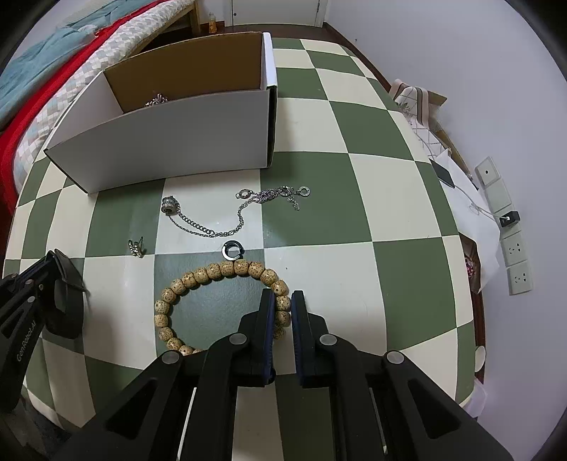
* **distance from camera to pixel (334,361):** 6.4cm.
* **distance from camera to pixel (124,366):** 10.1cm.
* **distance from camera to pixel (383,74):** 85.2cm.
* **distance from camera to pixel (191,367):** 6.3cm.
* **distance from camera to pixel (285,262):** 13.4cm.
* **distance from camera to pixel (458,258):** 14.6cm.
